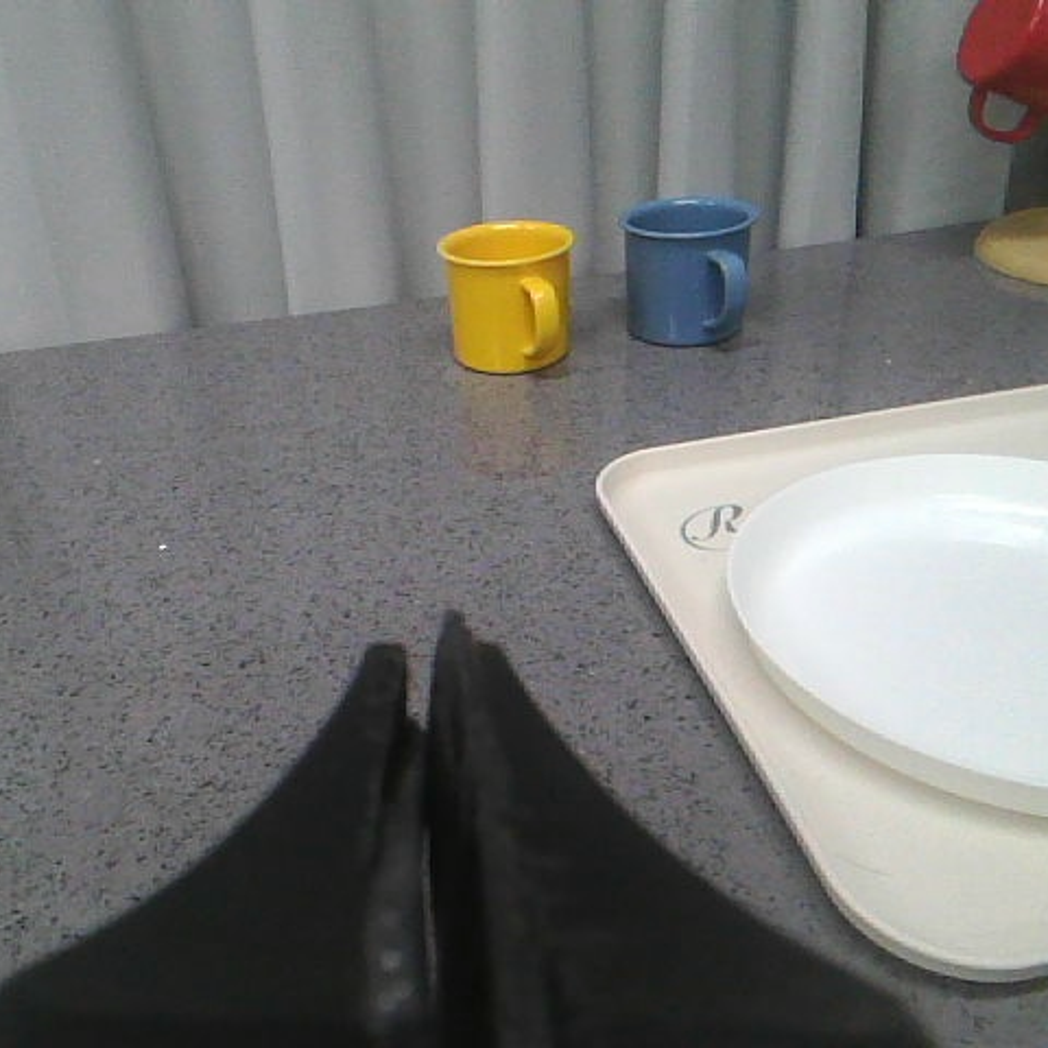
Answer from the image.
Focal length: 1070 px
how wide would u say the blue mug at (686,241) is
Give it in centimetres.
7.0 cm
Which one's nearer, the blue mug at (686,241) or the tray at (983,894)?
The tray
